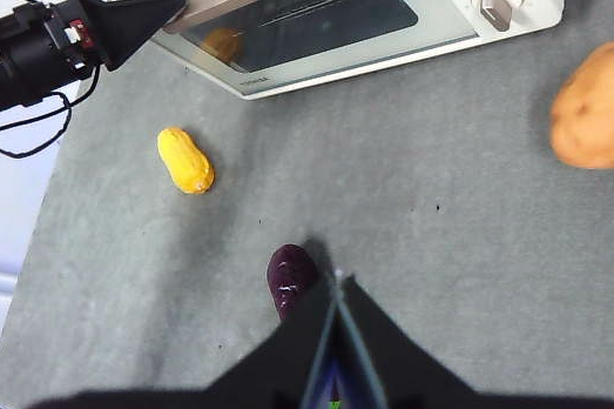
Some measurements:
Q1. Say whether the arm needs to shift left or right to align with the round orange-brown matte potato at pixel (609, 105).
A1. right

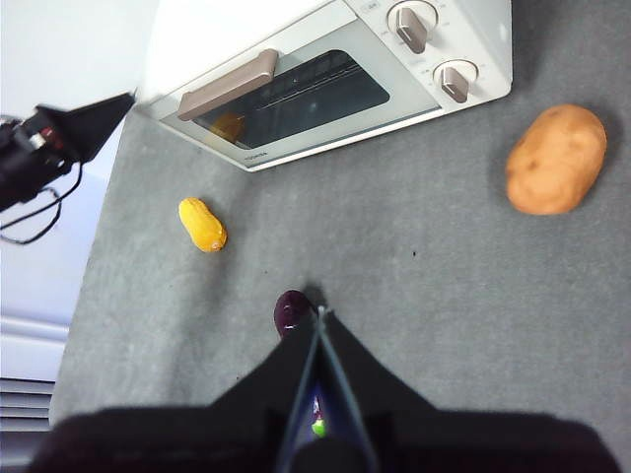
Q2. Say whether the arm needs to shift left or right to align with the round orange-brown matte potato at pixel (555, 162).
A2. right

